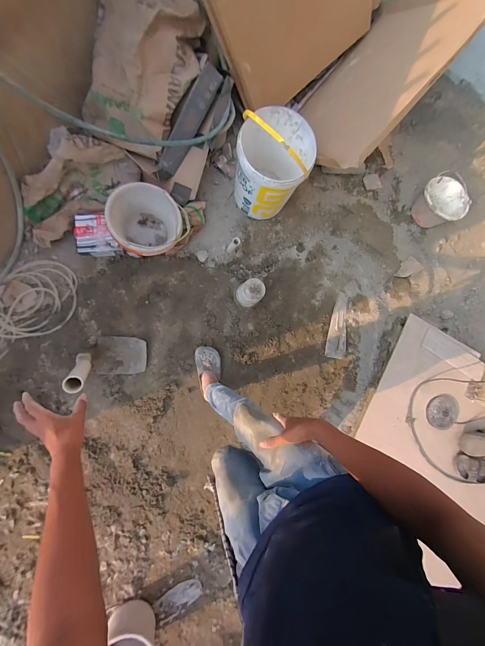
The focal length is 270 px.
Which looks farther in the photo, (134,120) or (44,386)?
(44,386)

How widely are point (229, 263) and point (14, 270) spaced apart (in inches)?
36.22

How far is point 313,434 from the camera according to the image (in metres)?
0.560

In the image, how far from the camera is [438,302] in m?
1.397

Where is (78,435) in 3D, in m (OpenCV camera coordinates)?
(-0.309, 0.213, 0.511)

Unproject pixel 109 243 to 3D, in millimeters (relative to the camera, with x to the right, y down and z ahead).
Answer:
(-577, -346, 1172)

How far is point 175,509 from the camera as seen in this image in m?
1.228

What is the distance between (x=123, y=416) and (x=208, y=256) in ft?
2.735

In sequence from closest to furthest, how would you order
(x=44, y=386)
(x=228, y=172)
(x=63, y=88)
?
1. (x=63, y=88)
2. (x=44, y=386)
3. (x=228, y=172)

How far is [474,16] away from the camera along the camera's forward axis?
0.823m

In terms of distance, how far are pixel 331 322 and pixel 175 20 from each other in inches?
50.92

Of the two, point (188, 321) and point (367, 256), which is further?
point (367, 256)

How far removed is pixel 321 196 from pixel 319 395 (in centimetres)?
100.0

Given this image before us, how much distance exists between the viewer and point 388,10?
111.8 cm

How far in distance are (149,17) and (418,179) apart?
140.1 centimetres

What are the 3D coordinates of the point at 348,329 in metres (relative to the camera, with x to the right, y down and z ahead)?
(0.541, 0.033, 1.380)

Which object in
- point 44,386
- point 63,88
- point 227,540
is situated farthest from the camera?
point 44,386

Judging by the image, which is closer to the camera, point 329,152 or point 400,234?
point 329,152

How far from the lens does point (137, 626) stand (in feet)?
3.678

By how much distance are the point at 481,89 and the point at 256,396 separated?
1.800m

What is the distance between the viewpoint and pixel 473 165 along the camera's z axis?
145.9cm

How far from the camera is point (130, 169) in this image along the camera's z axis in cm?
121.5

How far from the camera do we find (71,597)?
0.337m
